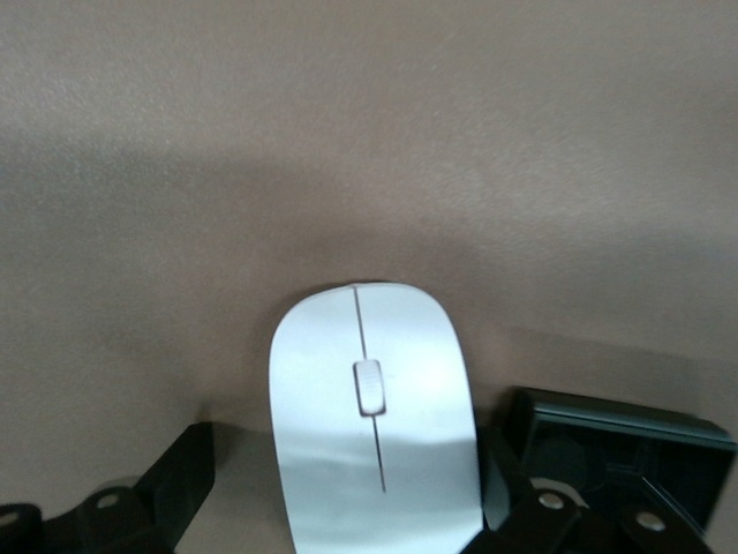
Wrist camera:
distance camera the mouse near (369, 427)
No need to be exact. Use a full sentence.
Measured from the camera, the mouse near (369, 427) is 0.12 meters away.
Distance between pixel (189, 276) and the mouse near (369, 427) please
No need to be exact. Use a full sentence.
The real-world distance between pixel (189, 276) and the mouse near (369, 427) is approximately 0.07 meters.
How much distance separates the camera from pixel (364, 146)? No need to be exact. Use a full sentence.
Seen from the camera, pixel (364, 146) lies at a depth of 0.13 meters.
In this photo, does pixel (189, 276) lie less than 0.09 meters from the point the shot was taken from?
Nope.
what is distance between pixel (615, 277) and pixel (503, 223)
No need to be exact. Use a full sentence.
The real-world distance between pixel (615, 277) and pixel (503, 223) is approximately 0.04 meters.
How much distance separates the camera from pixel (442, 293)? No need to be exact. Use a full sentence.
Pixel (442, 293) has a depth from the camera of 0.14 meters.
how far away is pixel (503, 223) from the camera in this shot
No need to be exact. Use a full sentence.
In camera coordinates, pixel (503, 223) has a depth of 0.14 meters.
